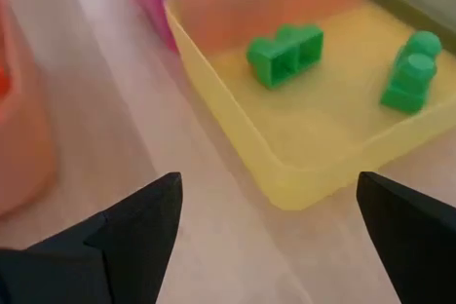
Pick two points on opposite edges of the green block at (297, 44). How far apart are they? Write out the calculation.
Actual size ≈ 6.6 cm
Edges: (254, 68), (322, 32)
Size in the image = √((322 − 254)² + (68 − 32)²) = 77 px
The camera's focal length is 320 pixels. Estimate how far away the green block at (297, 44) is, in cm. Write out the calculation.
Depth = focal length × actual size / size in the image = 320 × 6.6 / 77 = 27.4 cm
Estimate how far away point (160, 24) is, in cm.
28.6
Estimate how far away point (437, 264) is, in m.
0.069
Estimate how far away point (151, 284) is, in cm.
8.0
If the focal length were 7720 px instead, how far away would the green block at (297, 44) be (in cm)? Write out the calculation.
Depth = focal length × actual size / size in the image = 7720 × 6.6 / 77 = 661.7 cm
